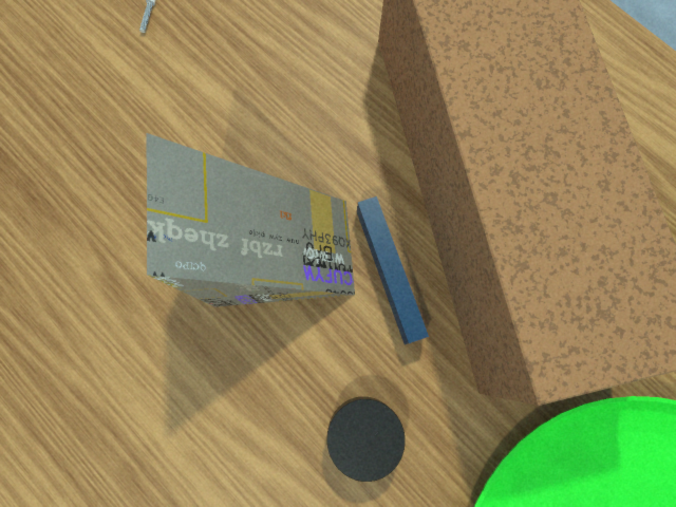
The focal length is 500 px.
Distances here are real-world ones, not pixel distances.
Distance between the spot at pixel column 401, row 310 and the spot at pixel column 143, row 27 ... 27.3 centimetres
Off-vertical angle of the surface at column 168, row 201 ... 38°
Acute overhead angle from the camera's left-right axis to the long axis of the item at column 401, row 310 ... 71°
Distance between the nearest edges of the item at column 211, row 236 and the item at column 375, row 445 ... 6.3 centimetres
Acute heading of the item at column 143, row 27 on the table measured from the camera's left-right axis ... 81°
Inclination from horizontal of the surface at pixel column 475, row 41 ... 0°
